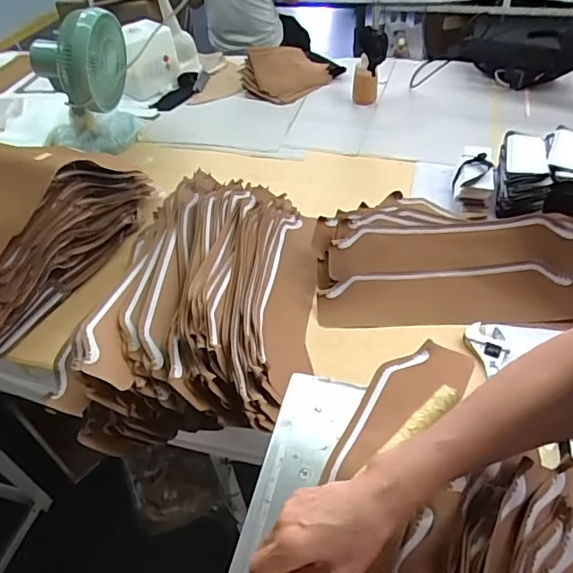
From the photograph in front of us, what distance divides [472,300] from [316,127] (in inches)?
26.79

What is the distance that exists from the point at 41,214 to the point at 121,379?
0.358 meters

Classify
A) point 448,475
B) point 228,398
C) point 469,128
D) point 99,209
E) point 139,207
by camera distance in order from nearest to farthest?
point 448,475 < point 228,398 < point 99,209 < point 139,207 < point 469,128

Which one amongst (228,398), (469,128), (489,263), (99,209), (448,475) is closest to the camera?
(448,475)

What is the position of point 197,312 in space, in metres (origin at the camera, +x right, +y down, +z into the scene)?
(-0.120, 0.034, 0.674)

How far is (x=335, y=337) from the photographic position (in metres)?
0.781

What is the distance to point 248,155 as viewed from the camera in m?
1.196

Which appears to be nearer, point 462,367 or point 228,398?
point 462,367

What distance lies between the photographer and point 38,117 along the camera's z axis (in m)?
1.368

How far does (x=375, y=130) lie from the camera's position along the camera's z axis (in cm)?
135.2

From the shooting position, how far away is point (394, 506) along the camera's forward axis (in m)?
0.364

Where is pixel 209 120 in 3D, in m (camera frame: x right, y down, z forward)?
(-0.220, -0.472, 1.417)

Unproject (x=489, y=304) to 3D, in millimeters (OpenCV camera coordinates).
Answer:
(328, 30, 808)

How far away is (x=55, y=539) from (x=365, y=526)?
131.7 cm

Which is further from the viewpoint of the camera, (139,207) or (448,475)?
(139,207)

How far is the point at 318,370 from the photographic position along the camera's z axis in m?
0.739

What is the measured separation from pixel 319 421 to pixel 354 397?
4.8 centimetres

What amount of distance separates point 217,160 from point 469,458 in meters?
0.987

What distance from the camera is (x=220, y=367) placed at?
65.0 cm

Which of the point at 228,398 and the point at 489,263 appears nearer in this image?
the point at 228,398

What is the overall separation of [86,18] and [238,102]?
1.364 ft

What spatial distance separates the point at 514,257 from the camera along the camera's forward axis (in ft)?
2.687

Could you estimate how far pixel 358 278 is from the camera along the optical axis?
834 mm
